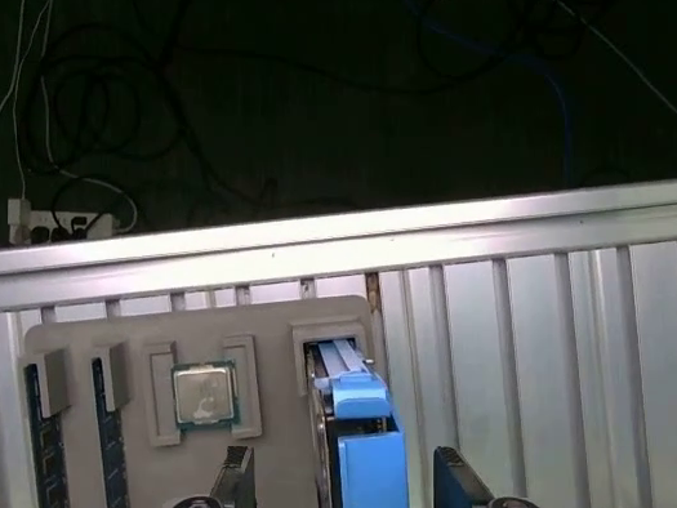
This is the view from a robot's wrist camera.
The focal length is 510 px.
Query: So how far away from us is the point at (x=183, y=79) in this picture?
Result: Approximately 1126 millimeters.
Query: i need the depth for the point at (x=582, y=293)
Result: 324 millimeters, roughly.
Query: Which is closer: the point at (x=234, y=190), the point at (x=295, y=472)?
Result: It looks like the point at (x=295, y=472) is nearer.
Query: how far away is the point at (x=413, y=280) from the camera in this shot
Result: Roughly 317 millimeters from the viewpoint.
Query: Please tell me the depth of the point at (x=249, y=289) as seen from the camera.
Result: 309 millimeters or so.
